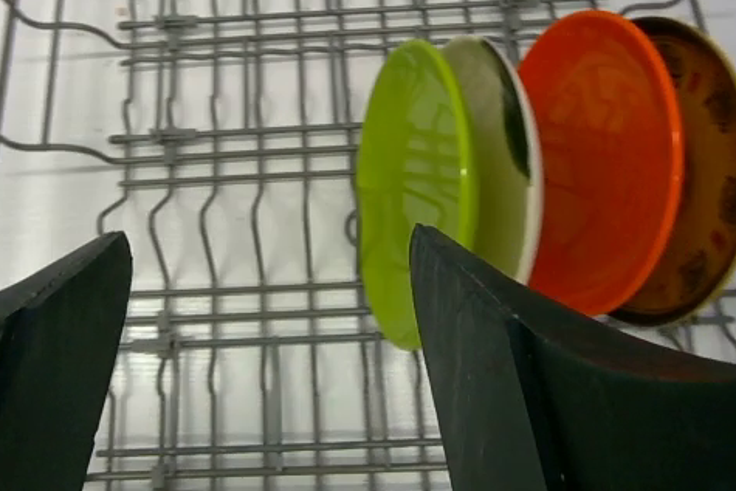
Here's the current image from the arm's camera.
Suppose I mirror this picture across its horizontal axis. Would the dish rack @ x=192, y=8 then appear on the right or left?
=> Left
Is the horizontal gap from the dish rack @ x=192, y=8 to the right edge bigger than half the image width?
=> Yes
